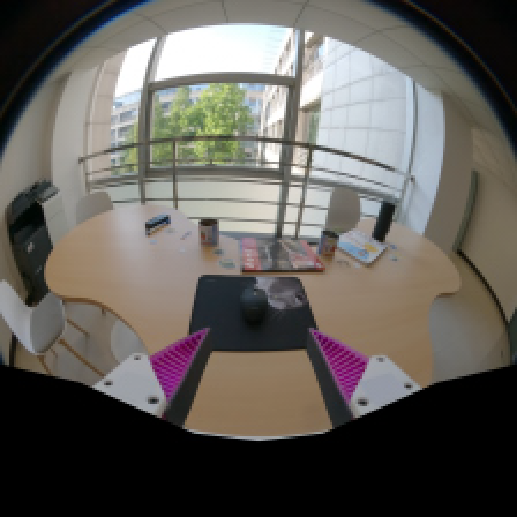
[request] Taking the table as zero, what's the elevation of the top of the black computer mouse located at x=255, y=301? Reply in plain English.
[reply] Measured up from the table, the highest point of the black computer mouse located at x=255, y=301 is at 51 millimeters.
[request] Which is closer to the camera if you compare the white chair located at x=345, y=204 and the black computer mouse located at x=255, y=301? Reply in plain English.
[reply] When the white chair located at x=345, y=204 and the black computer mouse located at x=255, y=301 are compared by distance to the camera, the closer is the black computer mouse.
